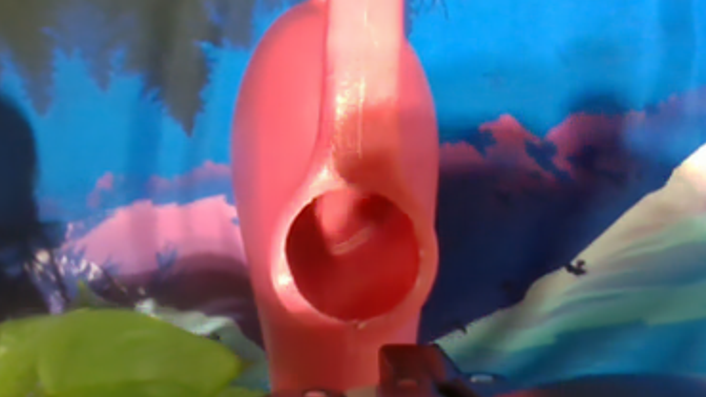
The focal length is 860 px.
[INFO] point column 151, row 193 z distance from camera: 49.3 centimeters
[INFO] point column 228, row 338 z distance from camera: 51.6 centimeters
[INFO] point column 579, row 125 z distance from camera: 49.7 centimeters
[INFO] point column 615, row 111 z distance from camera: 49.6 centimeters
[INFO] point column 588, row 189 z distance from camera: 50.6 centimeters
